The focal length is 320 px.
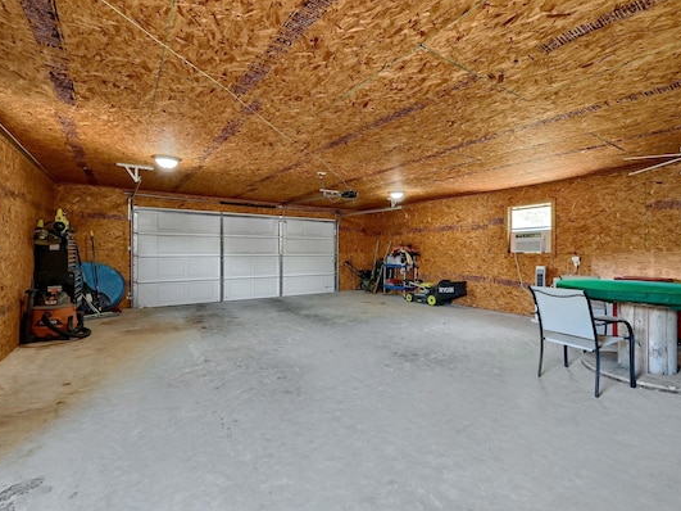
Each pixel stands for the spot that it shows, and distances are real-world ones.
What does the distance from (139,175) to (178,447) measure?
16.9 feet

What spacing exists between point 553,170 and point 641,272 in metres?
2.10

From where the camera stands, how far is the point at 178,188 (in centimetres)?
709

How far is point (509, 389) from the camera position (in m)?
2.90

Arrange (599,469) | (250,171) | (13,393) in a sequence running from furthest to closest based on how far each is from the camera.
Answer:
1. (250,171)
2. (13,393)
3. (599,469)

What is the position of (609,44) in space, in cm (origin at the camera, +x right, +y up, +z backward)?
(173, 135, -199)

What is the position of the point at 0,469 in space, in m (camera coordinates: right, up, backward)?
(-1.91, -1.20, -1.88)

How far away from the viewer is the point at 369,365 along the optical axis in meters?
3.57

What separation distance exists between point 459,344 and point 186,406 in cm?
336

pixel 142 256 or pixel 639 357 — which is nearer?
pixel 639 357

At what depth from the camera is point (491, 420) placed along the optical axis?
2359 millimetres

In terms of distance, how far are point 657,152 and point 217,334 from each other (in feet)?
22.0

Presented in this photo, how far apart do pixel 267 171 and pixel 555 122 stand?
4.10 metres

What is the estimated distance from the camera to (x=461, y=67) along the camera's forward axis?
228 centimetres

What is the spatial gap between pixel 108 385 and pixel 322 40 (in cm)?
342

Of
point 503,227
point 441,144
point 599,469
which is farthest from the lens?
point 503,227

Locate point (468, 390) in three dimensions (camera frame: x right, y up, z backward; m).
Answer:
(1.16, -1.22, -2.88)

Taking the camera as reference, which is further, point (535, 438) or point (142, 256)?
point (142, 256)

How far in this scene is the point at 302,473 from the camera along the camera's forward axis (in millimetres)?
1821

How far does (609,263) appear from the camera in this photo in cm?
525

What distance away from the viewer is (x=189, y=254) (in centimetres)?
798

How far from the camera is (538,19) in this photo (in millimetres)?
1787
